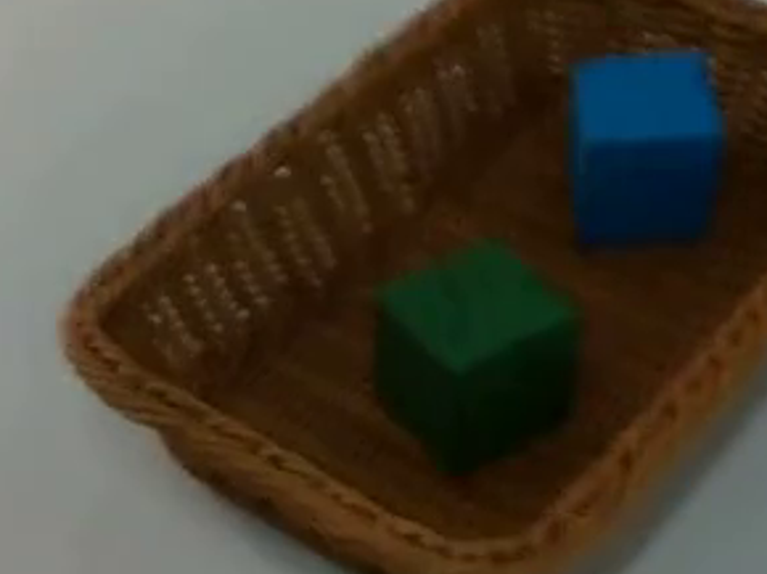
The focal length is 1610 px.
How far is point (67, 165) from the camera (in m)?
0.673
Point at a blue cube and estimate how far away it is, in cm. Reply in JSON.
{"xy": [644, 109], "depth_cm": 58.1}
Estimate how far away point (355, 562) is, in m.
0.507
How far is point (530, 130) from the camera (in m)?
0.660
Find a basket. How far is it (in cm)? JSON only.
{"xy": [226, 326], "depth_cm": 57.1}
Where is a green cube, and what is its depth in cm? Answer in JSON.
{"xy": [480, 345], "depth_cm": 50.5}
